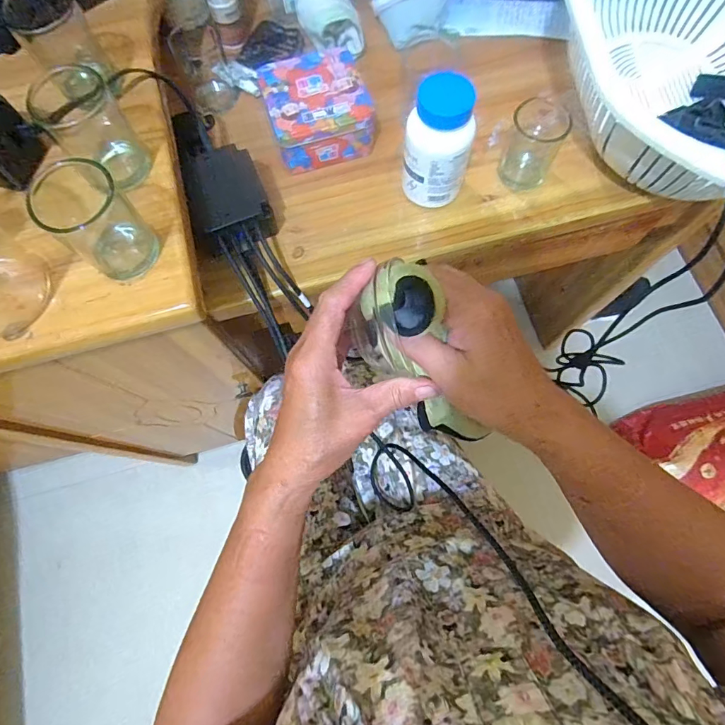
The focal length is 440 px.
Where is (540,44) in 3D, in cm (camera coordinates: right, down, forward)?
(20.5, -36.5, 50.1)

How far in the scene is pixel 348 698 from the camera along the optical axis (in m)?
0.25

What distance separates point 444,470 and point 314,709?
30.8 cm

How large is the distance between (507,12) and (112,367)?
2.018ft

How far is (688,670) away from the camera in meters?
0.24

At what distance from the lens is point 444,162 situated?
0.39 m

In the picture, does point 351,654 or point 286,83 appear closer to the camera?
point 351,654

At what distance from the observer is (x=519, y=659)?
26.7cm

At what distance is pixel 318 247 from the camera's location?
44.3 centimetres

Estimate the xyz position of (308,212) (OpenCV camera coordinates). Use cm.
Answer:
(-5.7, -15.7, 45.7)

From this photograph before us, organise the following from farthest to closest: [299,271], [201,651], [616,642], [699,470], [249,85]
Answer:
[699,470] > [249,85] > [299,271] > [201,651] > [616,642]

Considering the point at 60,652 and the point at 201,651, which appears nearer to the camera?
the point at 201,651

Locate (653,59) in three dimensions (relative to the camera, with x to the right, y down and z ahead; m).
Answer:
(0.319, -0.333, 0.479)

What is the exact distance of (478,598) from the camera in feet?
1.07

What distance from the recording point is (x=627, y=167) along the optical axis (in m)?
0.40

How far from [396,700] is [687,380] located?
1280mm

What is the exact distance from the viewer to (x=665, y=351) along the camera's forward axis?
1.20 m

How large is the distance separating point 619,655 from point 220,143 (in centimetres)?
56.1

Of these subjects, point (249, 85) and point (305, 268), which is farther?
point (249, 85)

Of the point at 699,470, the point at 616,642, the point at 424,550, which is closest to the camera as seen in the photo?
the point at 616,642

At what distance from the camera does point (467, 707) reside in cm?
23.8

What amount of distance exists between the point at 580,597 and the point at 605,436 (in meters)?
0.12

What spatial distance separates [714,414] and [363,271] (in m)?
1.02
